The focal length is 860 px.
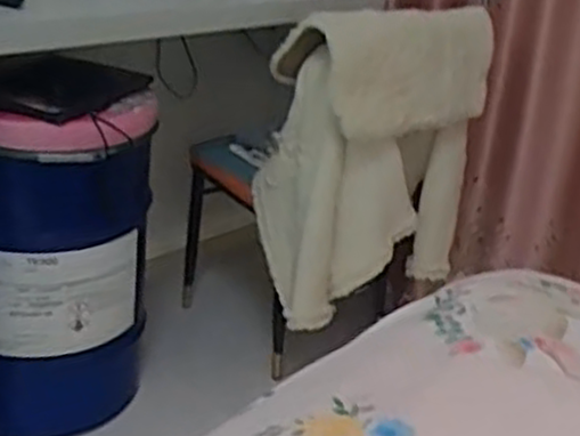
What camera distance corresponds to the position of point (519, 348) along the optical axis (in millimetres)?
1046

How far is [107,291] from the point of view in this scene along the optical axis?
1.513 meters

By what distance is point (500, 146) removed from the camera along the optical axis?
1.915 m

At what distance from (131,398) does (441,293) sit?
728 millimetres

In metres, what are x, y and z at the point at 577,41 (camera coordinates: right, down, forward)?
(0.603, -0.369, 1.735)

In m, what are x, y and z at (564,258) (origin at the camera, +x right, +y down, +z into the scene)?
(0.603, 0.090, 1.841)

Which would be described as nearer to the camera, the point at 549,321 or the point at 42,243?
the point at 549,321

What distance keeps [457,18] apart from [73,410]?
1003 millimetres

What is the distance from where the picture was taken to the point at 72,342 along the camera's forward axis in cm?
153.0

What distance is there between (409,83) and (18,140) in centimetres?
64.9

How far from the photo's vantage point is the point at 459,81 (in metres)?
1.541

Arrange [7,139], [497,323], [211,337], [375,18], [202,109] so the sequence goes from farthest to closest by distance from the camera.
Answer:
1. [211,337]
2. [202,109]
3. [375,18]
4. [7,139]
5. [497,323]

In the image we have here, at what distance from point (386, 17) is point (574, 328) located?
660mm

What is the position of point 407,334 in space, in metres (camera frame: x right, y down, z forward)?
(0.149, 0.147, 1.085)

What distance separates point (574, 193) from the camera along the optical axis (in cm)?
182.1

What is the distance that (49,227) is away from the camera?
1.419 m

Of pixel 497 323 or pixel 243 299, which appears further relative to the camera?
pixel 243 299

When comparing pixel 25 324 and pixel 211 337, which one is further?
pixel 211 337

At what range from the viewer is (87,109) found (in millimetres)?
1382

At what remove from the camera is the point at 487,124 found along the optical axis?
195.1 cm

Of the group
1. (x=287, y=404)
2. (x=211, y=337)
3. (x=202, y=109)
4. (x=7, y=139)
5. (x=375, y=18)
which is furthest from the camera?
(x=211, y=337)

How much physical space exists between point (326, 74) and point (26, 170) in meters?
0.512

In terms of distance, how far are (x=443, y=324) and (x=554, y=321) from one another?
0.148m
